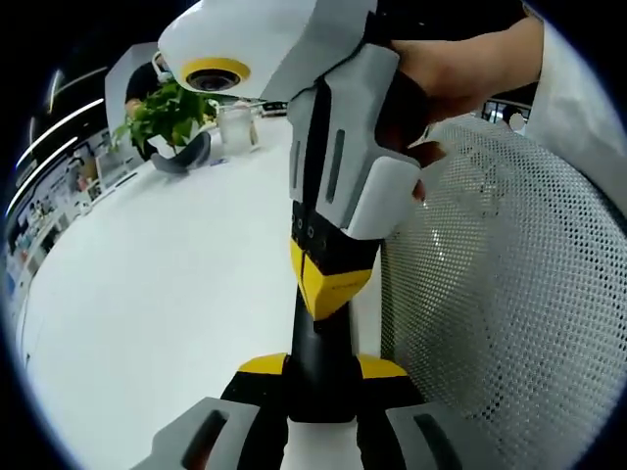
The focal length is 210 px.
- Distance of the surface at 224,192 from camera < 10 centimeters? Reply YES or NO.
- NO
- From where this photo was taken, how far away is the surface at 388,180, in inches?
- 2.1 inches
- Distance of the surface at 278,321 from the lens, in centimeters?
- 14.4 centimeters
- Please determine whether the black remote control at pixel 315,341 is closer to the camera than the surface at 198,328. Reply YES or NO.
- YES
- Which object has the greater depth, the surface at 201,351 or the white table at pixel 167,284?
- the white table at pixel 167,284
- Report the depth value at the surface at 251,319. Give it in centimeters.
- 14.5 centimeters
